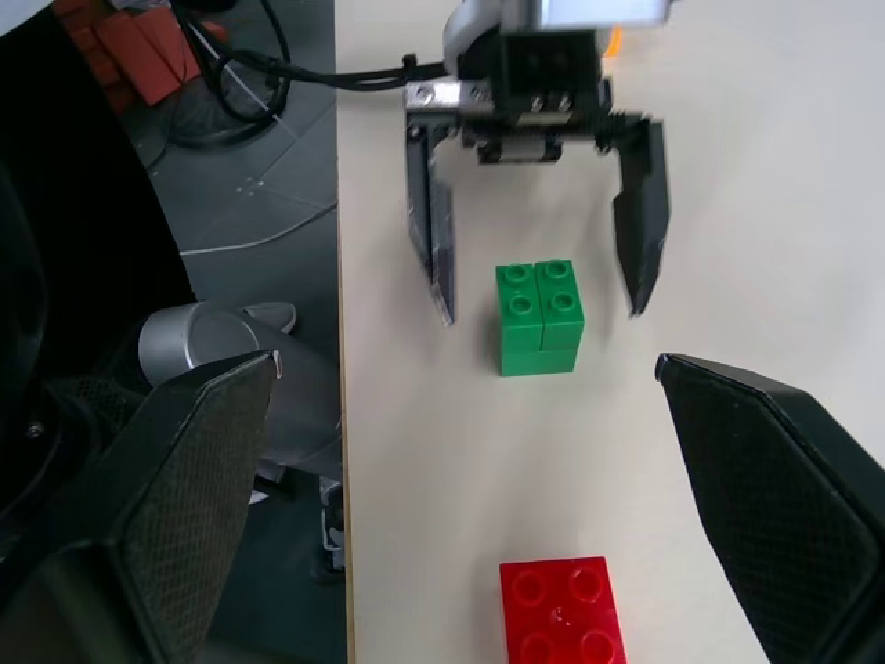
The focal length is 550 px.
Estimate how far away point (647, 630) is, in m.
0.172
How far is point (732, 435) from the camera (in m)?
0.077
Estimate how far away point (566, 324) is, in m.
0.200
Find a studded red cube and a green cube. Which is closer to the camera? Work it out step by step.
Studded red cube: at (560, 614), depth ~ 14.9 cm
Green cube: at (517, 289), depth ~ 20.9 cm
Compare the depths: 14.9 < 20.9
Closer to the camera: studded red cube
